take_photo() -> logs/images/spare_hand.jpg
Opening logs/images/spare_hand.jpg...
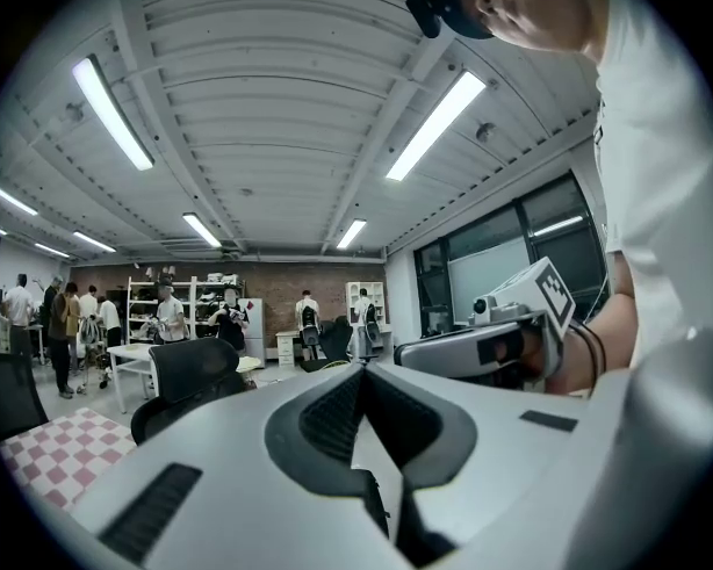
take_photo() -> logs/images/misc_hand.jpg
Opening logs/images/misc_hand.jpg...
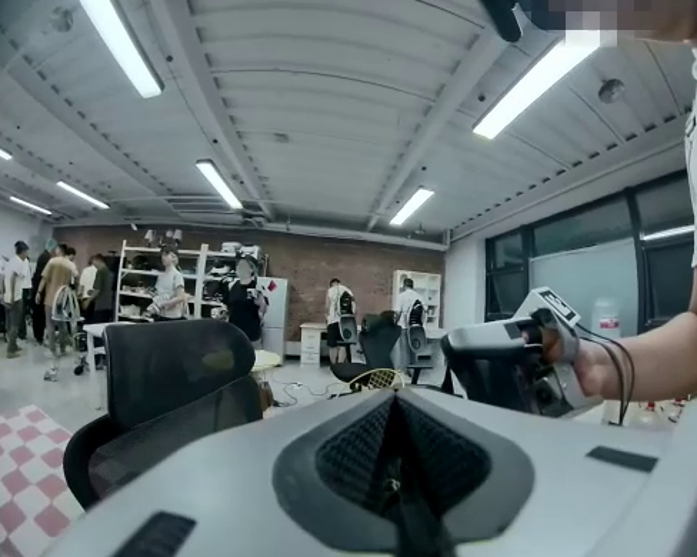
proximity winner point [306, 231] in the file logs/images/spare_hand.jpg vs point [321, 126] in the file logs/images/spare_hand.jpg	Point [321, 126] in the file logs/images/spare_hand.jpg
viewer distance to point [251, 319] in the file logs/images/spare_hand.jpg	3.37 meters
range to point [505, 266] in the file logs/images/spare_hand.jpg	2.33 meters
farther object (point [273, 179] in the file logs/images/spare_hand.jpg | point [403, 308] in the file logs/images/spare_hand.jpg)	Point [403, 308] in the file logs/images/spare_hand.jpg
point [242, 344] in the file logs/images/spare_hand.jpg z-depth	2.06 meters
